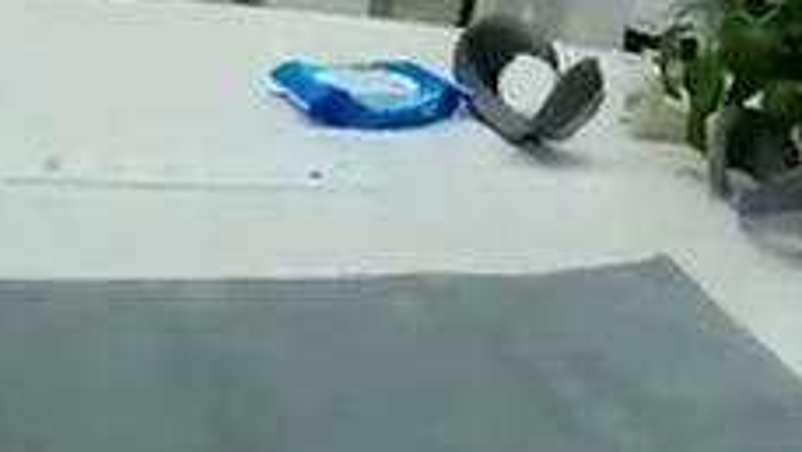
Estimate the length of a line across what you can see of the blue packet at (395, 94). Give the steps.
Physical size ≈ 17.6 cm
Endpoints: (285, 94), (460, 94)
Apparent size = 460 - 285 = 175 px
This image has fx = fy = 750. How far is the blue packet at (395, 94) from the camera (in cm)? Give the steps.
Distance from the camera = focal length * physical size / apparent size = 750 * 17.6 / 175 = 75.4 cm
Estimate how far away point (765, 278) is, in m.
0.549
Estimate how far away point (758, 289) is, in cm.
53.1
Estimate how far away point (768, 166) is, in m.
0.707
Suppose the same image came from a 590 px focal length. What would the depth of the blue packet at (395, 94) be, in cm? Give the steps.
Distance from the camera = focal length * physical size / apparent size = 590 * 17.6 / 175 = 59.3 cm
